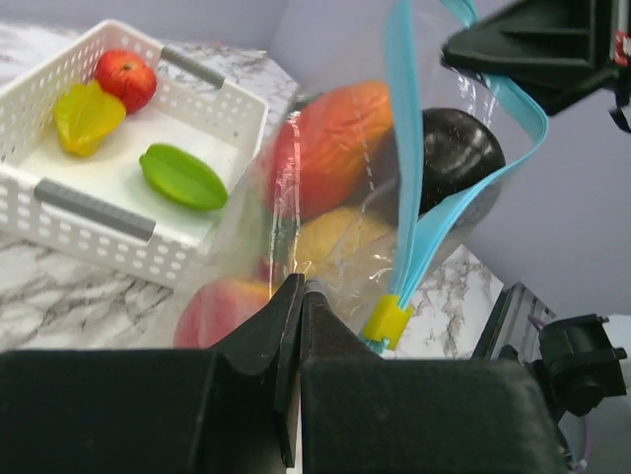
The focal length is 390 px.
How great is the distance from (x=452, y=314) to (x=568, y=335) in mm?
163

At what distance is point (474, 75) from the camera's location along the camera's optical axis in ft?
0.76

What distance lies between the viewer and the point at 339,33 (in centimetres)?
78.9

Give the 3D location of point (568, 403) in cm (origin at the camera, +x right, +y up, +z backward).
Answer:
(27.7, -17.9, -42.2)

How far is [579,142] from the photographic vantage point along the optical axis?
24.61 inches

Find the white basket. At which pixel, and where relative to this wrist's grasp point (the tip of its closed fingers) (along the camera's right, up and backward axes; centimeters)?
(95, 207), offset (-15.2, 4.3, -12.4)

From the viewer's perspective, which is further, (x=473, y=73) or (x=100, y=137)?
(x=100, y=137)

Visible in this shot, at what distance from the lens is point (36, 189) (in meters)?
0.26

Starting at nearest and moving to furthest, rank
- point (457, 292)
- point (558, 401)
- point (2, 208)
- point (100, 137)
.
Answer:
point (2, 208) < point (100, 137) < point (558, 401) < point (457, 292)

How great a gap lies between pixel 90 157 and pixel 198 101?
16.7cm

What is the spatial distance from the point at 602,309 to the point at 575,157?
0.918 feet

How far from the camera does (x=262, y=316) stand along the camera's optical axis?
10.3cm

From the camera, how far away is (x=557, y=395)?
42.9 centimetres

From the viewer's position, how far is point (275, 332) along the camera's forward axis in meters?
0.09

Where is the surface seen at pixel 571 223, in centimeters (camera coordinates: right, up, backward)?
(44.3, 3.2, -66.9)

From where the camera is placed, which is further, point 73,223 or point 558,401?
point 558,401

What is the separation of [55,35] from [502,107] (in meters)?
0.58

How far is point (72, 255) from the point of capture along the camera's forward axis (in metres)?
0.33
